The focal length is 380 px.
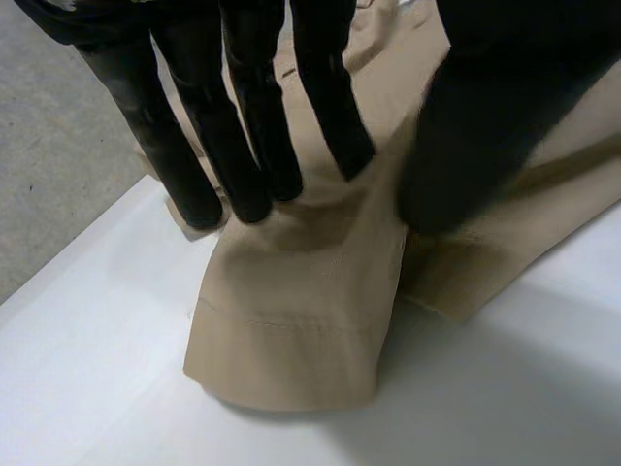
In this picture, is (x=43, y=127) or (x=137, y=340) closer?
(x=137, y=340)

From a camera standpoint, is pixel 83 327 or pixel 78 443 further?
pixel 83 327

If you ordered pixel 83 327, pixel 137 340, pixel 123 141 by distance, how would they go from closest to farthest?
pixel 137 340
pixel 83 327
pixel 123 141

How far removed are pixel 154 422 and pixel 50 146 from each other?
58.7 centimetres

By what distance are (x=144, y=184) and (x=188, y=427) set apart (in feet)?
1.73

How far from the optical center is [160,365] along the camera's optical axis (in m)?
0.22

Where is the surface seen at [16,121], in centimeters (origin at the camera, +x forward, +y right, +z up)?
(57.4, -44.8, 17.4)

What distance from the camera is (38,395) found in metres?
0.27

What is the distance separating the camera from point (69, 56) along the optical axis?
59.3 centimetres

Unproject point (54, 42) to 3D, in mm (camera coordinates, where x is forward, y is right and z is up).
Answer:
(580, -394, 298)

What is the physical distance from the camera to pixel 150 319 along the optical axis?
0.26 meters

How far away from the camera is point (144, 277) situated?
1.040 ft

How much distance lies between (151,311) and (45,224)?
0.49 m

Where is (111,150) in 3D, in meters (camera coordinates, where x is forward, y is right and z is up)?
(0.651, -0.344, 0.147)

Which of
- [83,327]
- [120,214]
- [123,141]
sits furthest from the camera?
[123,141]

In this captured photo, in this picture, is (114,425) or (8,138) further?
(8,138)

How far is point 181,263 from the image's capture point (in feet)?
0.97

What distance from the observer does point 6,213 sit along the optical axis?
0.59 m

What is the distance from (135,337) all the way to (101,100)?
1.734 ft

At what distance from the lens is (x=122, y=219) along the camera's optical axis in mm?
517

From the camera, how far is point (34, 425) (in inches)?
9.55

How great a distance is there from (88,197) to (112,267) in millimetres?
332

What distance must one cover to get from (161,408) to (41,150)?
1.909ft
